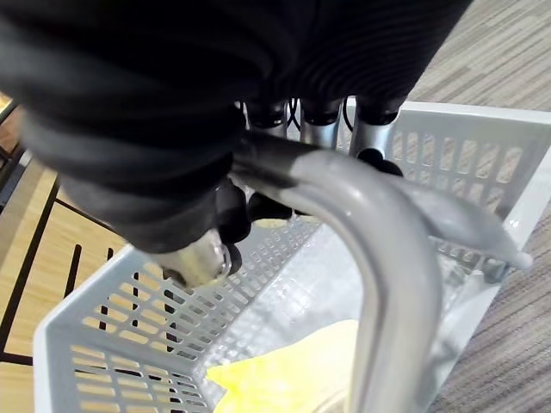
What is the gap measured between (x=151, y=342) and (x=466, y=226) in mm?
318

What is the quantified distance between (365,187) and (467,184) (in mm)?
256

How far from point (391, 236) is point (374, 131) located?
0.064 meters

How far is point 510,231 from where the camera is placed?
151 mm

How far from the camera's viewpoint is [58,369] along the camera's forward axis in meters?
0.204

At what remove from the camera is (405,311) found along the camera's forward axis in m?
0.065

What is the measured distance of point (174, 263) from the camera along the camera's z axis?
8.3 centimetres

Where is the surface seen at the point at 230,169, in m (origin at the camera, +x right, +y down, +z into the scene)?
(-0.010, -0.013, 0.071)

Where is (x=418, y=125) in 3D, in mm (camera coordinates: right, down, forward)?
(139, -85, 241)

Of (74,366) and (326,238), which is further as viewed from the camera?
(326,238)

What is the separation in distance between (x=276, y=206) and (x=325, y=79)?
5.6 cm

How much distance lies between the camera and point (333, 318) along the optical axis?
32.0 cm

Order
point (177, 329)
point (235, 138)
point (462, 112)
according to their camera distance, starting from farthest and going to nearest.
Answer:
point (177, 329) → point (462, 112) → point (235, 138)

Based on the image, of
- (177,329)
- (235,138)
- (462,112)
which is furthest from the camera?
(177,329)

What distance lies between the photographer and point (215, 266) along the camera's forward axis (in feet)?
0.301

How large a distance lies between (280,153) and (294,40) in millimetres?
30

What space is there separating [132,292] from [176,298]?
5.0cm

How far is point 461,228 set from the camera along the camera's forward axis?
78mm

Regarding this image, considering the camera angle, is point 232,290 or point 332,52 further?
point 232,290

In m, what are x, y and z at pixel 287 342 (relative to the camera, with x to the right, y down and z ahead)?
(0.024, 0.155, 0.322)

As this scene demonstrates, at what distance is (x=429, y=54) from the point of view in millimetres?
68

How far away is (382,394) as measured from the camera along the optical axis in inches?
2.86
